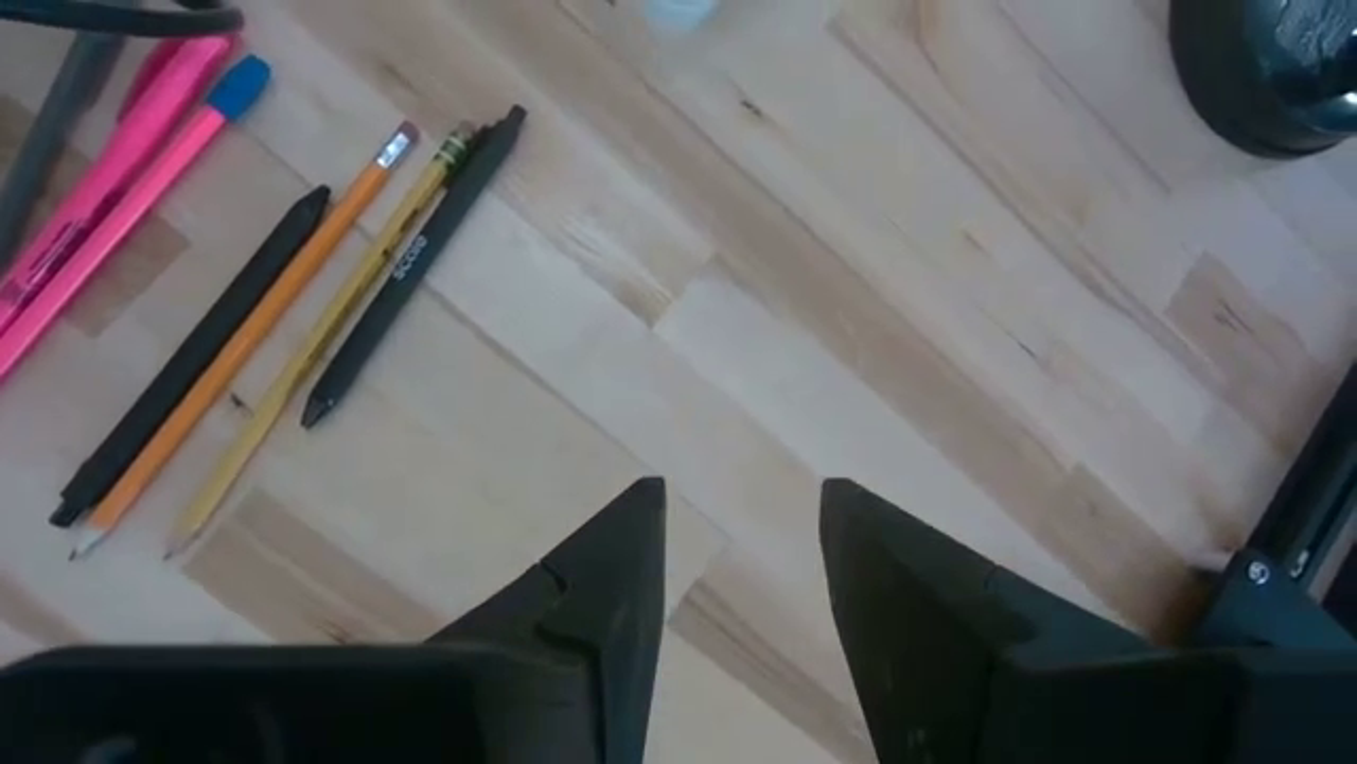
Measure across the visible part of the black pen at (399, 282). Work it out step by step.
Physical span ≈ 14.6 cm
Edges: (303, 425), (518, 107)
Span in pixels = √((518 − 303)² + (425 − 107)²) = 384 px
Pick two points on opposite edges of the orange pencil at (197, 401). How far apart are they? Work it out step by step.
Physical span ≈ 19.3 cm
Edges: (73, 559), (414, 128)
Span in pixels = √((414 − 73)² + (559 − 128)²) = 550 px
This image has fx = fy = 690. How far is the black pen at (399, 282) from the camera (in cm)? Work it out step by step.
Distance from the camera = focal length × physical span ÷ span in pixels = 690 × 14.6 ÷ 384 = 26.2 cm
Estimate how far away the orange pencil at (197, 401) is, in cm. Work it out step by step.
Distance from the camera = focal length × physical span ÷ span in pixels = 690 × 19.3 ÷ 550 = 24.2 cm
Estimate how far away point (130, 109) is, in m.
0.242
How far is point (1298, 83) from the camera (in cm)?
32.8
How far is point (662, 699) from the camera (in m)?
0.277
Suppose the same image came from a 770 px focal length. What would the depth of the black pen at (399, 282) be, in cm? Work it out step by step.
Distance from the camera = focal length × physical span ÷ span in pixels = 770 × 14.6 ÷ 384 = 29.3 cm
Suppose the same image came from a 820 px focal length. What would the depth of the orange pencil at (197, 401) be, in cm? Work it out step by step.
Distance from the camera = focal length × physical span ÷ span in pixels = 820 × 19.3 ÷ 550 = 28.8 cm
